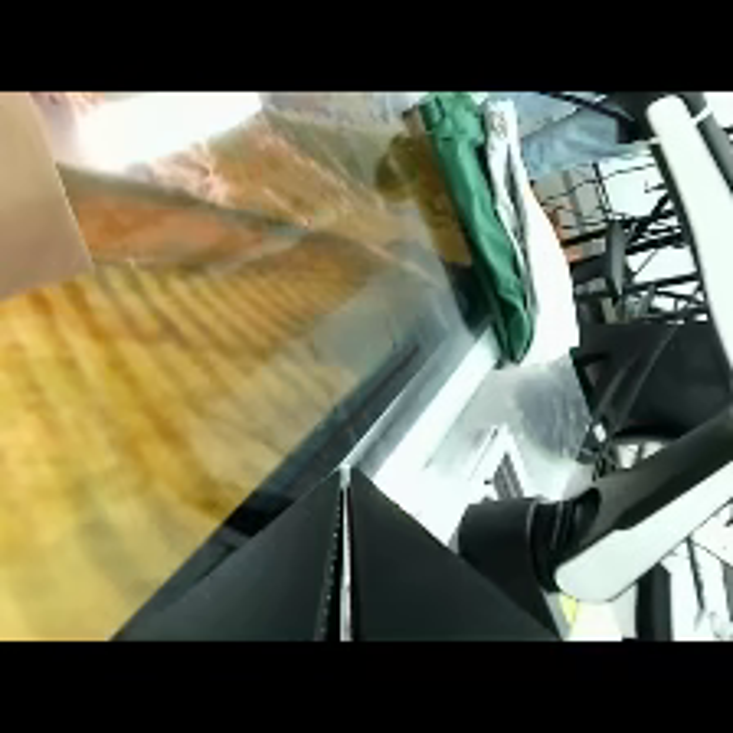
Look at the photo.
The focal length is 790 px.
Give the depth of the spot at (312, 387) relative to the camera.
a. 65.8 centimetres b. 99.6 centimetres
a
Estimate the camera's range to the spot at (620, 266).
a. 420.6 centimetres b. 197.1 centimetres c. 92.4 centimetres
b
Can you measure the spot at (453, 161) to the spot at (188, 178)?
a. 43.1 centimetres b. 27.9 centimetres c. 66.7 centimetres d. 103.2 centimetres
a
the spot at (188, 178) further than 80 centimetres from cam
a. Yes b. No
b
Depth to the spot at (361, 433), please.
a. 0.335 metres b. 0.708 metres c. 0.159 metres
b
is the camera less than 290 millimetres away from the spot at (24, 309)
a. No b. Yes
a
